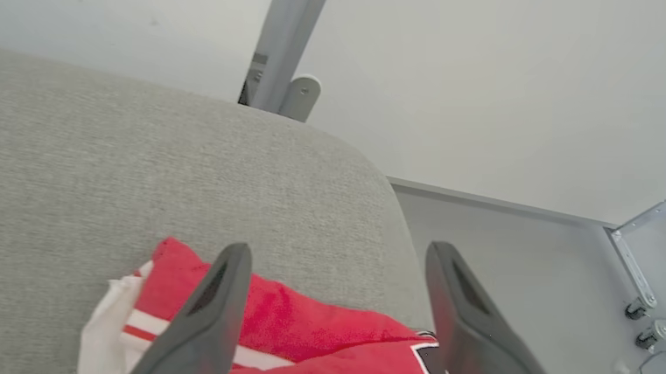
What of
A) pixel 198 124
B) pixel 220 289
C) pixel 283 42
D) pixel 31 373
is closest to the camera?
pixel 220 289

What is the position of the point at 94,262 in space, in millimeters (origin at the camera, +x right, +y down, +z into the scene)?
(-135, 43, 243)

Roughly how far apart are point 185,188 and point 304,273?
10.3 centimetres

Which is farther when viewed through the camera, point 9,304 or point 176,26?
point 176,26

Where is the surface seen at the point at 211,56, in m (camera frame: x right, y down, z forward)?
(-0.136, -0.146, 0.478)

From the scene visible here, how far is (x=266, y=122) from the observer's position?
38.9 centimetres

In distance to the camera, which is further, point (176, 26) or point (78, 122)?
point (176, 26)

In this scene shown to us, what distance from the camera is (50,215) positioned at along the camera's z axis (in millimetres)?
247

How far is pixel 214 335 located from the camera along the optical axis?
8.1 centimetres

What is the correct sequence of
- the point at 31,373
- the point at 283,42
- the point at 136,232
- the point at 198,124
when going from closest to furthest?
1. the point at 31,373
2. the point at 136,232
3. the point at 198,124
4. the point at 283,42

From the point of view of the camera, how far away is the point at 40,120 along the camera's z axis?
284mm

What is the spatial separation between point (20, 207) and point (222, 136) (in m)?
0.151

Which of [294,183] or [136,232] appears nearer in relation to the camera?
[136,232]

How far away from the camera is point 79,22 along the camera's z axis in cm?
40.9

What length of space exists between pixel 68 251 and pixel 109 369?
7.1 centimetres

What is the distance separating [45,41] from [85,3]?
0.203ft

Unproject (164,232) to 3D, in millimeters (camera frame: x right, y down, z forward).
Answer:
(-107, 29, 274)

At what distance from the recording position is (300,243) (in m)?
0.320

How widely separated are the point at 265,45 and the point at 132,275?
35.6 cm

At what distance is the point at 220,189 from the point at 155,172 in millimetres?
47

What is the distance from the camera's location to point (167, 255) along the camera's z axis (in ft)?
0.821

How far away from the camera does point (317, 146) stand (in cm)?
40.0

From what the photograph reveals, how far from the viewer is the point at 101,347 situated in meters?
0.217
